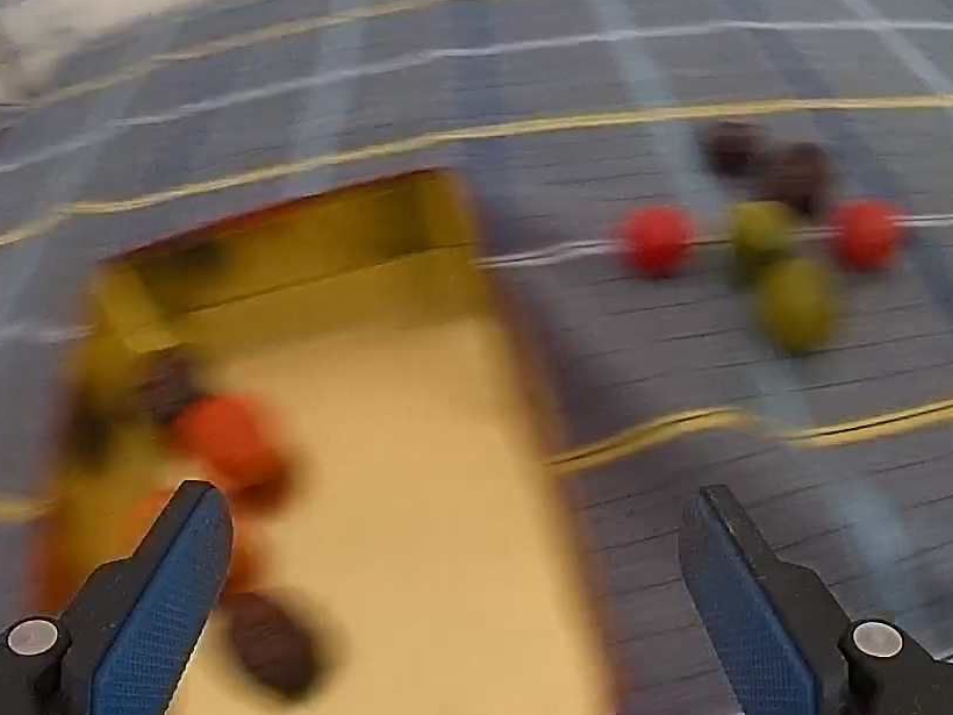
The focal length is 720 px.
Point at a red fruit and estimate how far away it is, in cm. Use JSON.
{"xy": [658, 234], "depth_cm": 29.3}
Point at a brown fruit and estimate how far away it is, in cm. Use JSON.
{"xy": [271, 643], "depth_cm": 20.0}
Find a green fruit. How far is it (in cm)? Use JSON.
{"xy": [794, 297], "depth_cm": 25.2}
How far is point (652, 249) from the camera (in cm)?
29.3
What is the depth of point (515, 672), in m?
0.203
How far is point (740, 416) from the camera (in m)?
0.235
